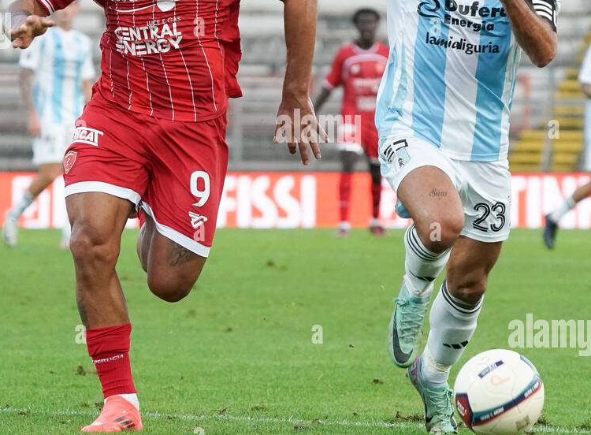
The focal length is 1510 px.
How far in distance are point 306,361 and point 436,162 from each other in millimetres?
1847

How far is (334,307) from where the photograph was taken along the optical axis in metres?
9.74

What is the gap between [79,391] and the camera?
20.9ft

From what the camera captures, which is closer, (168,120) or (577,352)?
(168,120)

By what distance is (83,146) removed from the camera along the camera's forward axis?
5.64 meters

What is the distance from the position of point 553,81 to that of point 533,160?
1131 mm

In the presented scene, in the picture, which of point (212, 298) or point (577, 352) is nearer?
point (577, 352)

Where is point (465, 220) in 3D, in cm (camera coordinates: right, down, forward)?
(65, 1, 580)

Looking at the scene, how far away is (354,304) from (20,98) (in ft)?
38.2

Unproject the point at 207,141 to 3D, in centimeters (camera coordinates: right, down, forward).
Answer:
(-34, -29, 581)

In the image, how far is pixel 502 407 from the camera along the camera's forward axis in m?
5.06

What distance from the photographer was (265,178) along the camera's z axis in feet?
63.6

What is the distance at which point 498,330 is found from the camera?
28.3 ft

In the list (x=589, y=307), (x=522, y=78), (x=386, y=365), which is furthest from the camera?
(x=522, y=78)

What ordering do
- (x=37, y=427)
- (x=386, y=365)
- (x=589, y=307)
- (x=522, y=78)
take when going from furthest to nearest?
(x=522, y=78), (x=589, y=307), (x=386, y=365), (x=37, y=427)

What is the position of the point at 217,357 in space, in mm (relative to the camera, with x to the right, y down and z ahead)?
(-384, 691, 7506)

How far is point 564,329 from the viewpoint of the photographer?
843 cm

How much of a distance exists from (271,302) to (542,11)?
4867mm

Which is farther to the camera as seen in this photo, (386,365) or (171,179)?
(386,365)

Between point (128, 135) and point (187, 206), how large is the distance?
1.16 ft

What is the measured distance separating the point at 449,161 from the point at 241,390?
4.53 feet

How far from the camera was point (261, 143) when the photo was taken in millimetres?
20425

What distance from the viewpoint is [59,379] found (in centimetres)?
672
